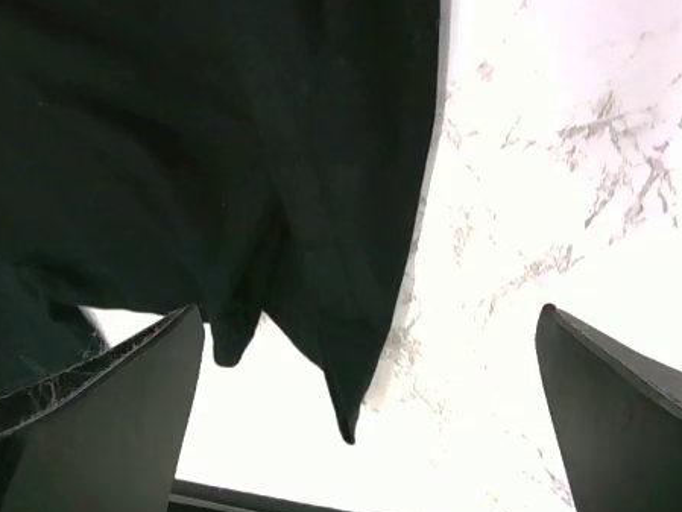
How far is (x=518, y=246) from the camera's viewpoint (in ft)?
0.83

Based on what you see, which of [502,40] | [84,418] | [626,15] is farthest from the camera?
[502,40]

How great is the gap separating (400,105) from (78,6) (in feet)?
0.59

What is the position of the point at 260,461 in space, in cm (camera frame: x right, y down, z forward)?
(-5.0, 12.9, 38.0)

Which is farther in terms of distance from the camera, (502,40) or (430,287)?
(430,287)

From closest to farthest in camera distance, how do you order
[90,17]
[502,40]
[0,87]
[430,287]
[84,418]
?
[84,418]
[502,40]
[430,287]
[90,17]
[0,87]

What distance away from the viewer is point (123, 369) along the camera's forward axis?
10.6 cm

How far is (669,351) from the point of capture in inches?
9.45

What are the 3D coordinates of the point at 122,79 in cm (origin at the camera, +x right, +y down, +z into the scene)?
(-11.3, -9.1, 31.1)

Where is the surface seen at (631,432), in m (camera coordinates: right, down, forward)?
(0.047, 0.028, 0.093)

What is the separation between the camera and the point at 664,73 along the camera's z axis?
205mm

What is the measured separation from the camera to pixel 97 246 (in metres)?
0.37

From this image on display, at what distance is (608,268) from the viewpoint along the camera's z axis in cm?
23.9

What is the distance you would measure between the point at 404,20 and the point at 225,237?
0.15m

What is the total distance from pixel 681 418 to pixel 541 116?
0.17 m

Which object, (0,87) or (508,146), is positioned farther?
(0,87)

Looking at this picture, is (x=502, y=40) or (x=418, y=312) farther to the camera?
(x=418, y=312)

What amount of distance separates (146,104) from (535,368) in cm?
23.4

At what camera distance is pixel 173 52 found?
292 mm

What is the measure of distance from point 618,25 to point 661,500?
17.9 centimetres

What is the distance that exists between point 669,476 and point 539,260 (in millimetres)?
177

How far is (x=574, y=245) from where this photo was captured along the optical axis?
0.794 ft

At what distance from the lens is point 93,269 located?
378 millimetres
